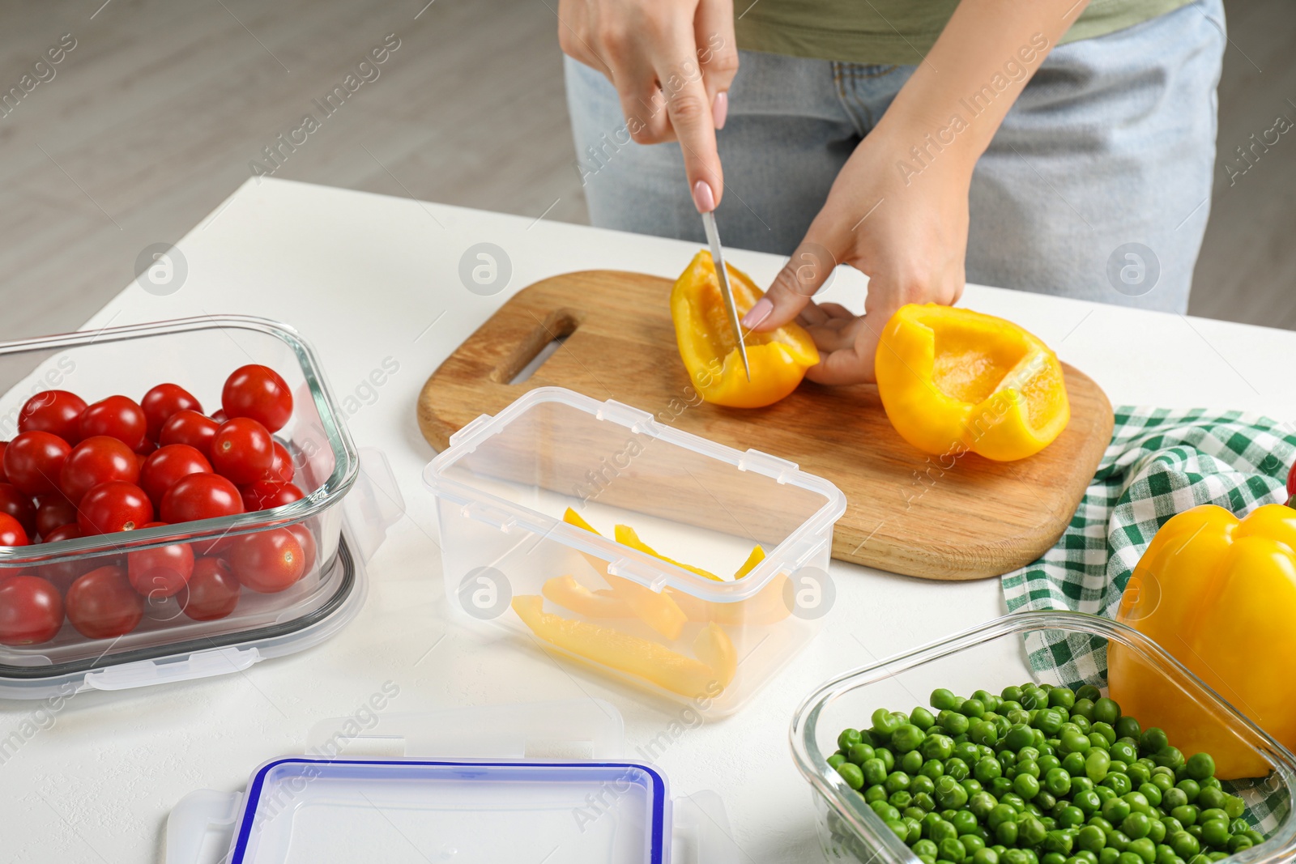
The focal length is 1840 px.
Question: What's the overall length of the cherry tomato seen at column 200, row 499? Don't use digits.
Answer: Three centimetres.

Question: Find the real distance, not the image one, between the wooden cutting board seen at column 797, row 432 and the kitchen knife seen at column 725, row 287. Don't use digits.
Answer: Seven centimetres.

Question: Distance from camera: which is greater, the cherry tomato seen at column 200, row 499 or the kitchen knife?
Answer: The kitchen knife.

